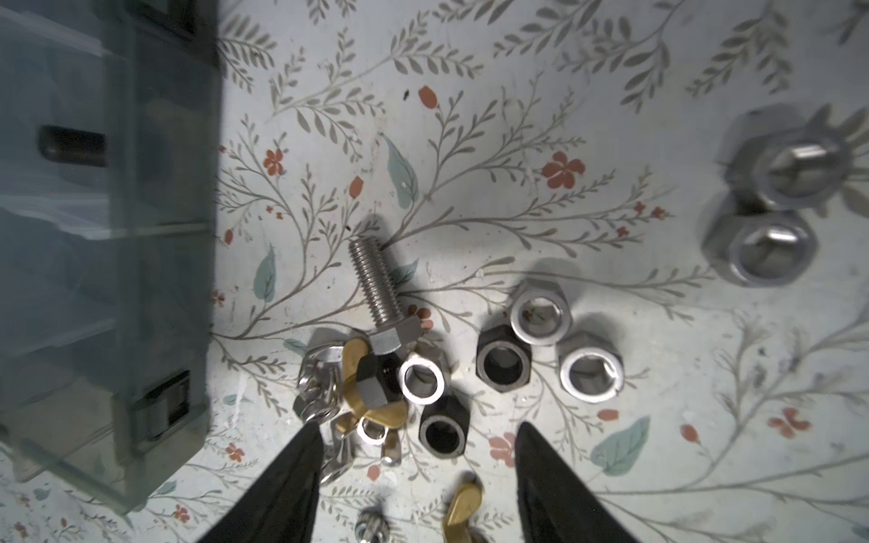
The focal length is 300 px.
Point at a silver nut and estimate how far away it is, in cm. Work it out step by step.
Pixel: (758, 250)
Edge pixels: (759, 214), (759, 286)
Span in pixels = 286 - 214 = 72 px
Actual span ≈ 2.3 cm
Depth = focal length · actual span / span in pixels = 300 · 2.3 / 72 = 9.6 cm
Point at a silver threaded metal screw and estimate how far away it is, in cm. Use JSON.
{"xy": [369, 264], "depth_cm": 14.1}
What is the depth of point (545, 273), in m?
0.133
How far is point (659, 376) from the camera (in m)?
0.128
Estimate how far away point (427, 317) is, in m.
0.152
